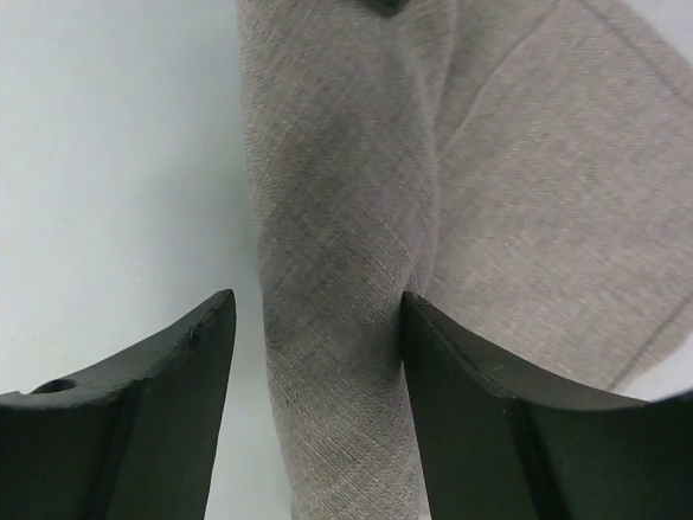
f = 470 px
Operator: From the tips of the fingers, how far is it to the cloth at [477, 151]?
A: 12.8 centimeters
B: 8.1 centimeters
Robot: B
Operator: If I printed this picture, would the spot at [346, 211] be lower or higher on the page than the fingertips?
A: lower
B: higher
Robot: B
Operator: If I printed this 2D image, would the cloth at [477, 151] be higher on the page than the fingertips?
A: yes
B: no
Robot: A
